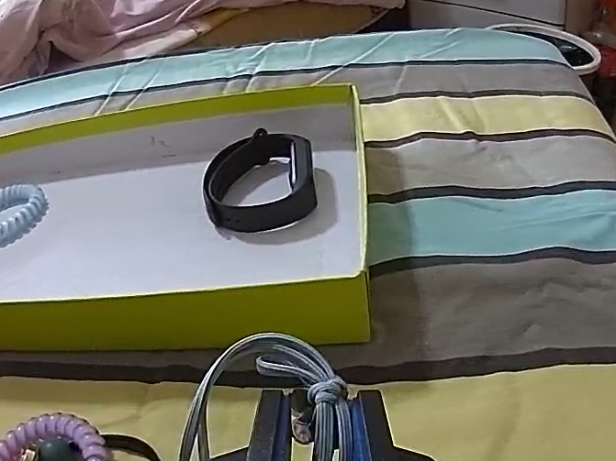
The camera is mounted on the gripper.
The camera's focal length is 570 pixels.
### For the black wristband, is its width over 4 in? Return a boolean.
False

### Distance from camera: which is greater, the black wristband or the striped bedcover?
The black wristband lies farther out.

### Say how far the striped bedcover at (x=545, y=349) is from the black wristband at (x=244, y=155). [inches]
approx 6.9 in

